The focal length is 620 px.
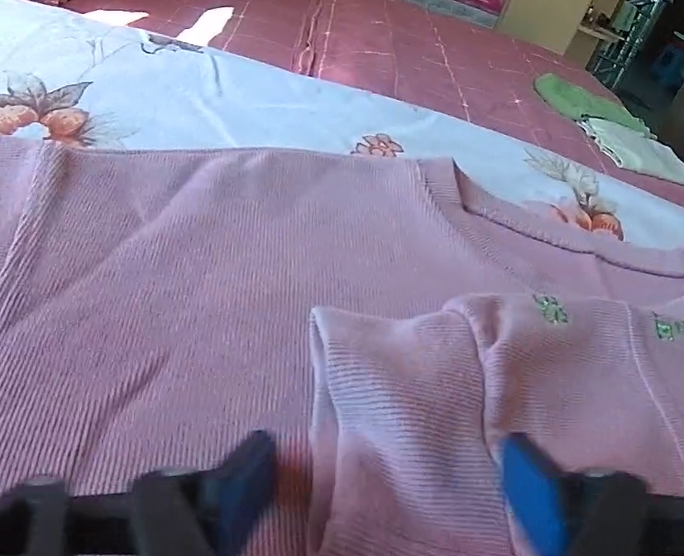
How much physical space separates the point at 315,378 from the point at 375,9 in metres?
1.570

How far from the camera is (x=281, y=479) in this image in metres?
0.156

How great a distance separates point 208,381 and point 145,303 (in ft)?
0.115

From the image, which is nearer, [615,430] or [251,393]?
[251,393]

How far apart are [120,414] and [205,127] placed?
16.9cm

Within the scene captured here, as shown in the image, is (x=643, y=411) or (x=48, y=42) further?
(x=48, y=42)

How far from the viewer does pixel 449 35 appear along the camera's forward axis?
1586 mm

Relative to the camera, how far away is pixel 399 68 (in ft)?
3.874

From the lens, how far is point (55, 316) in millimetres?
171

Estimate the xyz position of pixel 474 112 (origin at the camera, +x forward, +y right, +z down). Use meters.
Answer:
(1.135, 0.249, -0.317)

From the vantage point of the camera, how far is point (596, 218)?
340 mm

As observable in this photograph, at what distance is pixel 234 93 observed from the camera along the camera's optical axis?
319 mm

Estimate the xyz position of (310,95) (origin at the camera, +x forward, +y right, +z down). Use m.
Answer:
(0.339, -0.019, -0.103)

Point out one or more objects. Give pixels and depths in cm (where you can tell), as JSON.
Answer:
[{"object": "pink checked bedspread", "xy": [408, 45]}, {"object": "pink ribbed sweater", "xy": [78, 276], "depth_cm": 18.6}]

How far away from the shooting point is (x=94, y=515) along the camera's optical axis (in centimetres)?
8.8

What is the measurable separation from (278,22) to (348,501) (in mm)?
1413

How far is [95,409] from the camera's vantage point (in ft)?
0.503

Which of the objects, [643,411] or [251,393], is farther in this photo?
[643,411]
